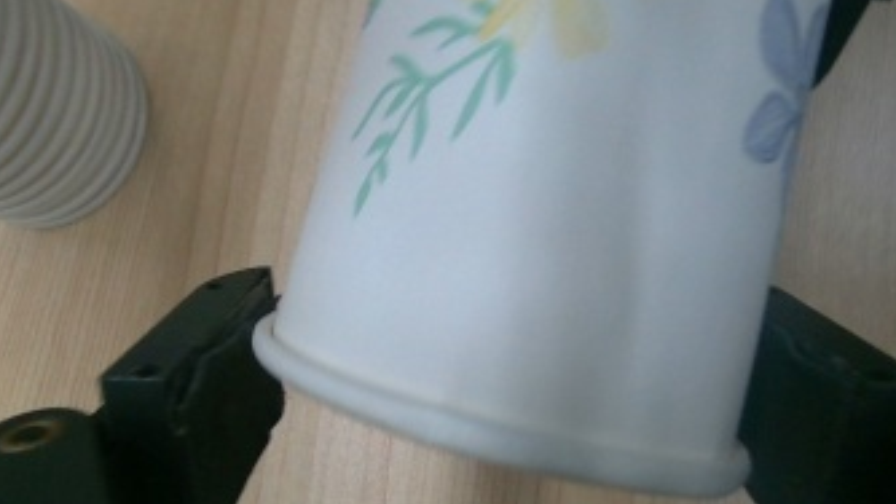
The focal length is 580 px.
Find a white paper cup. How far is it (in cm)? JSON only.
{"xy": [521, 312], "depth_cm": 6.4}
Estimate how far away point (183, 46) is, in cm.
19.4
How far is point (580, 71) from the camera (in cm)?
6.2
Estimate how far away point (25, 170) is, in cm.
16.3
